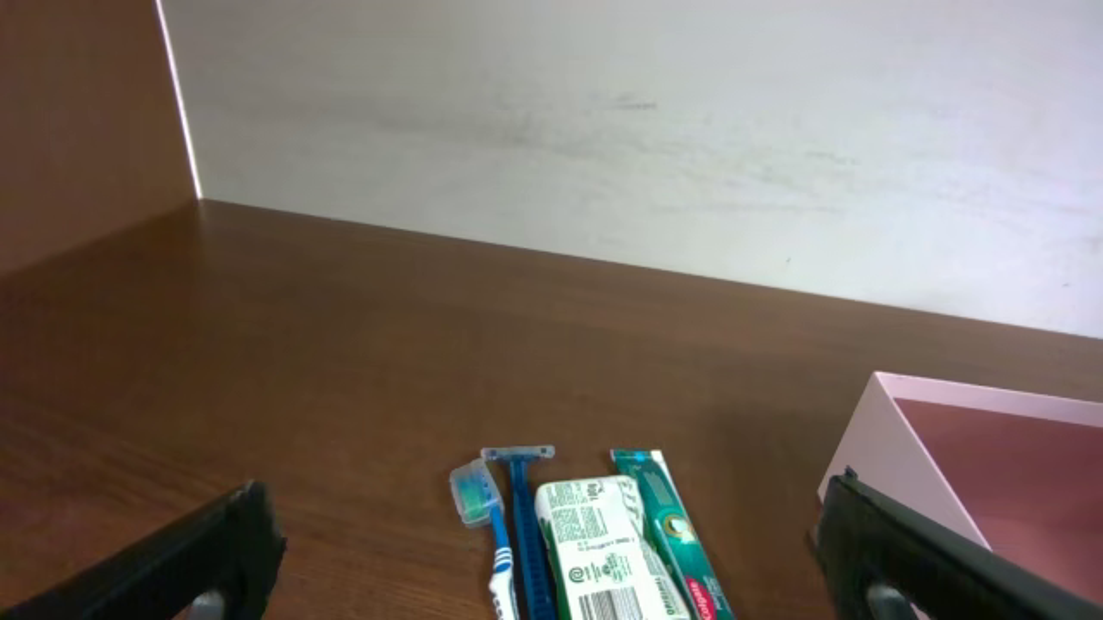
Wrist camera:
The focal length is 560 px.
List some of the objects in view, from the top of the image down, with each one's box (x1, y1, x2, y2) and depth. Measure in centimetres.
pink box: [819, 372, 1103, 603]; 32.3 cm
blue disposable razor: [481, 446, 557, 620]; 26.0 cm
green toothpaste tube: [612, 450, 736, 620]; 29.5 cm
blue white toothbrush: [450, 458, 519, 620]; 31.2 cm
white green soap package: [536, 475, 693, 620]; 25.9 cm

